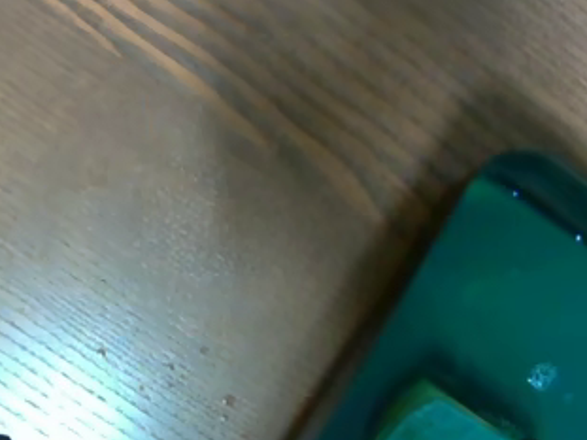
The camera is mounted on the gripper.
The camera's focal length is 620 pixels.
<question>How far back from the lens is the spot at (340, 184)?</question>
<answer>The camera is 0.276 m from the spot at (340, 184).</answer>
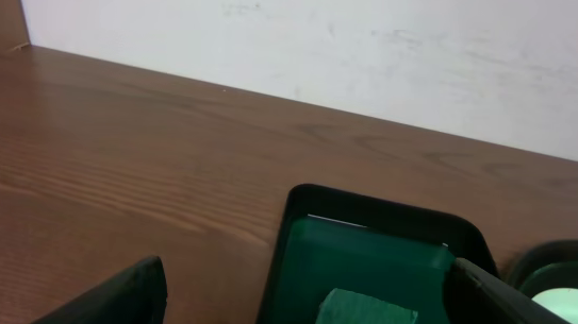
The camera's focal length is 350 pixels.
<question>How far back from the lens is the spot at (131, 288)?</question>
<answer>The camera is 0.080 m from the spot at (131, 288).</answer>
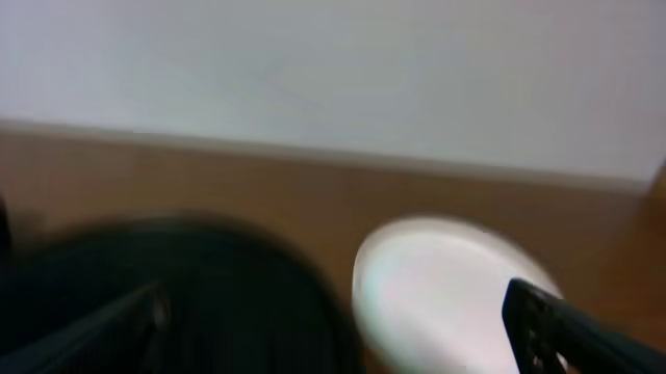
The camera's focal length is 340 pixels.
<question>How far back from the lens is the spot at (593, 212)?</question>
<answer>The camera is 0.558 m from the spot at (593, 212).</answer>
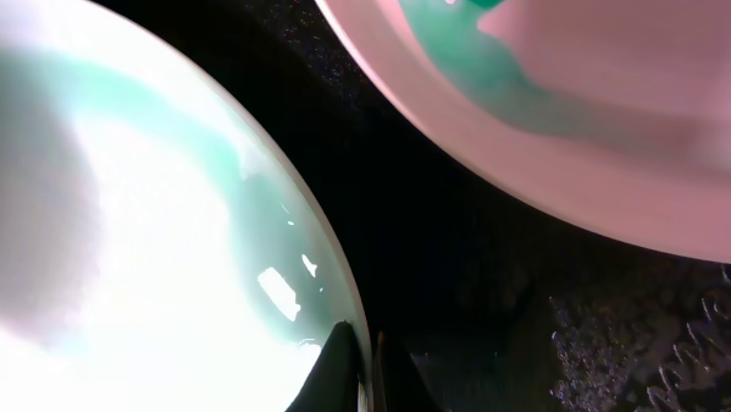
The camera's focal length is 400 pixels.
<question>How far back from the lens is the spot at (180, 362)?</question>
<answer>The camera is 0.108 m from the spot at (180, 362).</answer>
